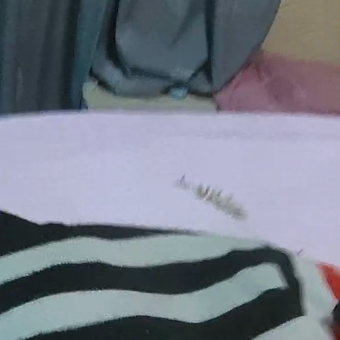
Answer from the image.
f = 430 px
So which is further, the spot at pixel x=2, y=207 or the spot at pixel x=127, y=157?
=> the spot at pixel x=127, y=157
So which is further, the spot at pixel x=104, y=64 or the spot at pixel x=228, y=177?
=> the spot at pixel x=104, y=64
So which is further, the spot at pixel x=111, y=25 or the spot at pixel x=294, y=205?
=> the spot at pixel x=111, y=25
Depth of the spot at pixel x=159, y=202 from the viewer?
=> It's 31.4 centimetres away.
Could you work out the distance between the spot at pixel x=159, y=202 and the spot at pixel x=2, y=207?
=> Approximately 11.3 centimetres.
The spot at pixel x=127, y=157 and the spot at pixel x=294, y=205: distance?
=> Somewhere around 14.5 centimetres.
